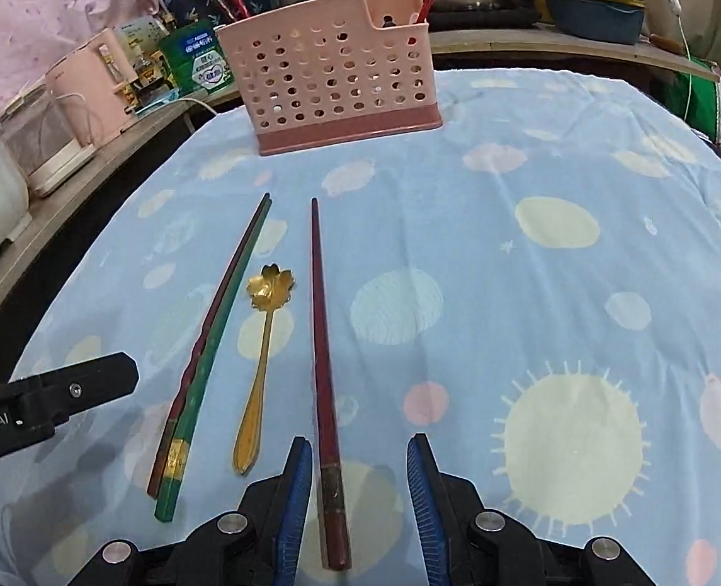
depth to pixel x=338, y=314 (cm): 19.7
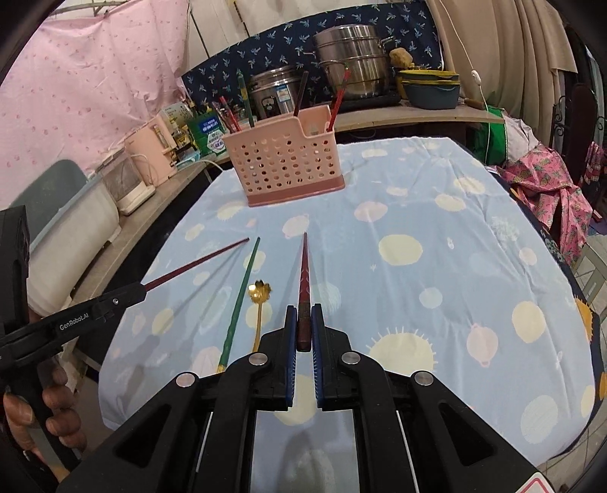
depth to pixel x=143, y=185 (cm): 66.9
